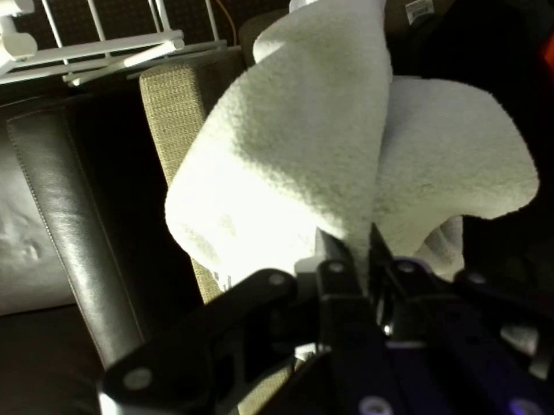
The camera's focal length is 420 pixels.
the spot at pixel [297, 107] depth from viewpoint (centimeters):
17.2
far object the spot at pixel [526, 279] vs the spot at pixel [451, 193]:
spot at pixel [526, 279]
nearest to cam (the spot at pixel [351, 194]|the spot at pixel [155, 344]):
spot at pixel [155, 344]
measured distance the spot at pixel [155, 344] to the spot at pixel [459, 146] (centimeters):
14.0
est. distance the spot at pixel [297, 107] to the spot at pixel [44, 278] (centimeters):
105.0
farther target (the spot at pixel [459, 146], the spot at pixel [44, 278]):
spot at pixel [44, 278]
